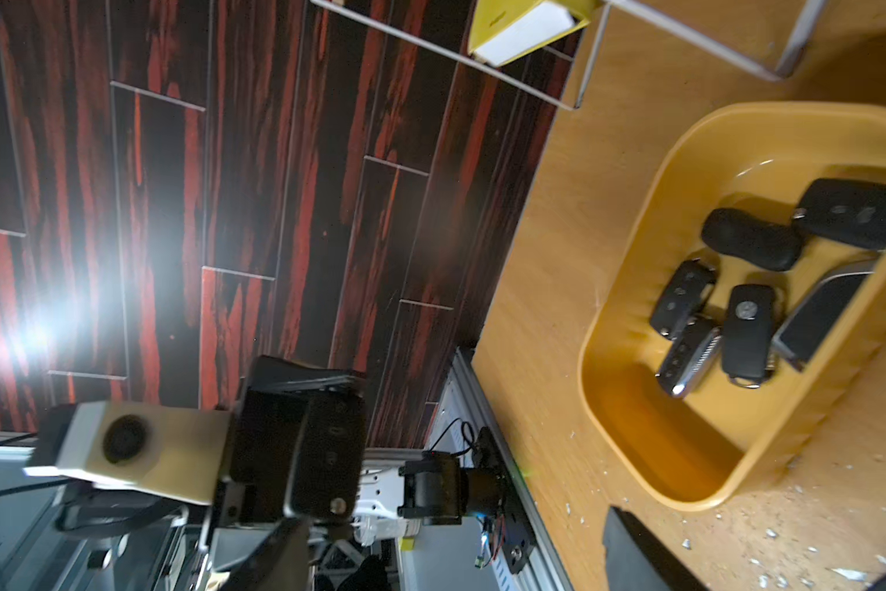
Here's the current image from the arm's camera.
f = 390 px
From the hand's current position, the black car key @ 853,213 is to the right.
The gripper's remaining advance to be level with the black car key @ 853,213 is seventeen centimetres.
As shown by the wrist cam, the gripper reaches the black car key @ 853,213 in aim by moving up.
